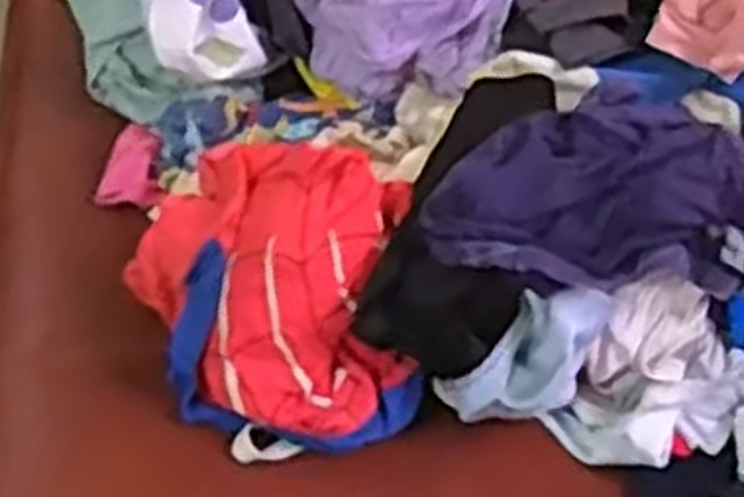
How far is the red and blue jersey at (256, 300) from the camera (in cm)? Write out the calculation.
Edges: (273, 141), (273, 461)
True span ≈ 18.7 cm
Span in the image = 461 - 141 = 320 px
Focal length ≈ 1260 px
Depth = focal length × true span / span in the image = 1260 × 18.7 / 320 = 73.6 cm
